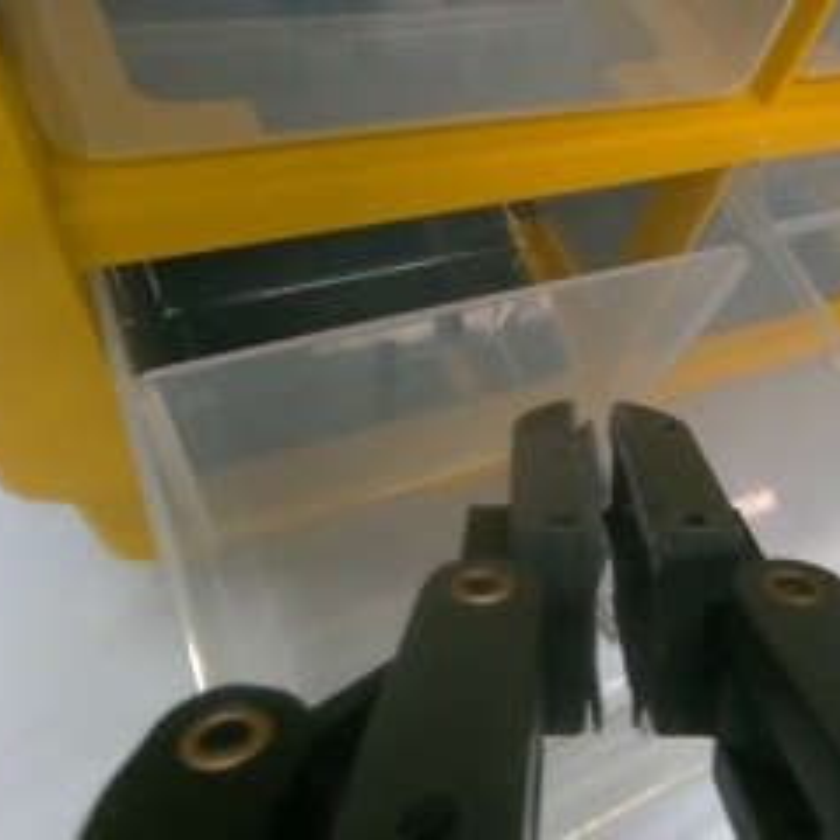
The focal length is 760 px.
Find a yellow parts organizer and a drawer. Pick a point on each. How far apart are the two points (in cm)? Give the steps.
Yellow parts organizer: at (5, 215), depth ≈ 8.6 cm
Drawer: at (173, 78), depth ≈ 9.3 cm
Difference in the image plane ≈ 2.5 cm
Depth difference = 9.3 - 8.6 = 0.7 cm
Total distance = sqrt(difference in the image plane^2 + depth difference^2) = sqrt(2.5^2 + 0.7^2) = 2.6 cm
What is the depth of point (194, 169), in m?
0.10
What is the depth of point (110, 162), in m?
0.10
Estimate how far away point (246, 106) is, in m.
0.10
